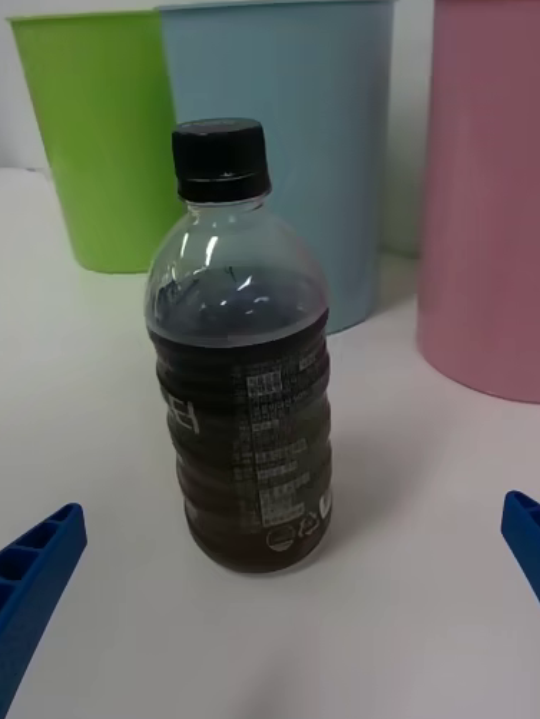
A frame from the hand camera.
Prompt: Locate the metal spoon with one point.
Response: The camera can't see the metal spoon from here.

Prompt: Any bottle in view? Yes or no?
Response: Yes

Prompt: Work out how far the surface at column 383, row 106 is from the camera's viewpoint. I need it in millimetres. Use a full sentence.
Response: In camera coordinates, the surface at column 383, row 106 has a depth of 377 millimetres.

